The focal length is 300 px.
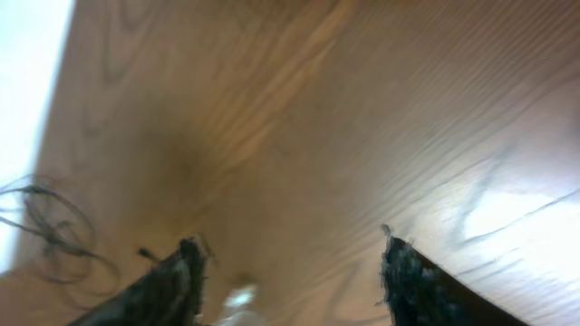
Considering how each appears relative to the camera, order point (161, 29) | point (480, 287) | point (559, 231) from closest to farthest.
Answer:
point (559, 231)
point (480, 287)
point (161, 29)

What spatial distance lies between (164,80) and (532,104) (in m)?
0.400

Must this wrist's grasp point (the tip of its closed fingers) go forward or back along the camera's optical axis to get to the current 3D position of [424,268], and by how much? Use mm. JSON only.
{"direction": "back", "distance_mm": 24}

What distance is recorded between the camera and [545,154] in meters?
0.244

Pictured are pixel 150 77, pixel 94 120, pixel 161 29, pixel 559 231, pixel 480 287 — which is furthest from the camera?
pixel 94 120

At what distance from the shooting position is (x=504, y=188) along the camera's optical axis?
0.860 ft

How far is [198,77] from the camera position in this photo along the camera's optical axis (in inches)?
14.43

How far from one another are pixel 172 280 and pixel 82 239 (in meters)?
0.645

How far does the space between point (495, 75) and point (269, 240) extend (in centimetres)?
30.0

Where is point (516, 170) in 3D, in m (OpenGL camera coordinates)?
(0.200, -0.008, -0.255)

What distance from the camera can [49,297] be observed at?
2.331 ft

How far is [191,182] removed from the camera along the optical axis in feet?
1.367

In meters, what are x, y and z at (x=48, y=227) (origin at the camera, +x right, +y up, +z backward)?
(-0.512, -0.142, -0.624)

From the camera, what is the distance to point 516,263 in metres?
0.274

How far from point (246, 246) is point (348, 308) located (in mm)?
154

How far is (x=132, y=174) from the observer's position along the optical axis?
46.6 cm

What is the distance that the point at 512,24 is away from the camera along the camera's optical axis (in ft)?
0.757

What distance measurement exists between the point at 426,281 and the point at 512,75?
0.253 m

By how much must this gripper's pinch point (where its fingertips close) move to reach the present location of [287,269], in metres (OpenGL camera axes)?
(0.001, -0.107, -0.292)

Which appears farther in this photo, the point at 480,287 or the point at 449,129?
the point at 480,287

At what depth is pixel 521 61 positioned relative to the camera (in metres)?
0.234

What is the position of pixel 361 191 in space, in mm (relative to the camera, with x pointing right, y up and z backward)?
(80, -32, -318)

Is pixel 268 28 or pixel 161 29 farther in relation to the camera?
pixel 161 29

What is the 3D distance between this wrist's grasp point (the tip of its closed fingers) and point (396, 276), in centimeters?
3.4

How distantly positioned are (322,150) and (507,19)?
194 mm

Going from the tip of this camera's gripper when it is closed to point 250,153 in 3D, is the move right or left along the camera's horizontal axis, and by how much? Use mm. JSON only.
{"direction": "left", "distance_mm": 45}

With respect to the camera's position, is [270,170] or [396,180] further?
[270,170]
